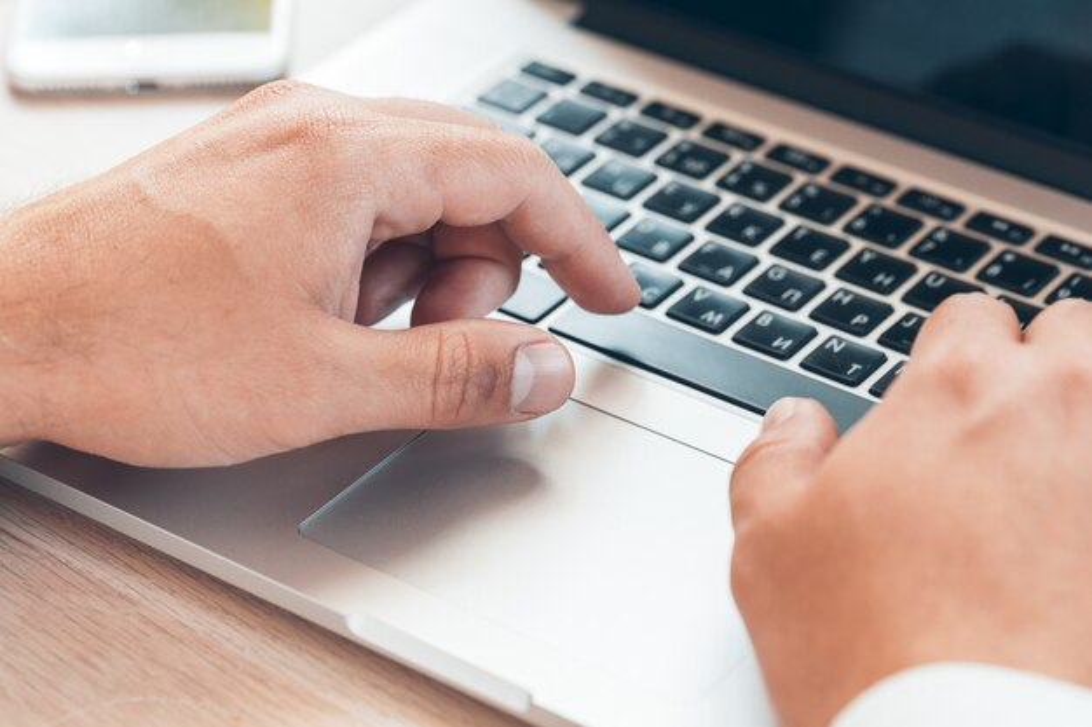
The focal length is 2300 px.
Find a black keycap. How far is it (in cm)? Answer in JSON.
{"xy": [705, 365], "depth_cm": 55.8}
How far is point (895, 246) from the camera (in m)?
0.598
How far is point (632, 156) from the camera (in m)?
0.633
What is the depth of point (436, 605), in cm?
49.3
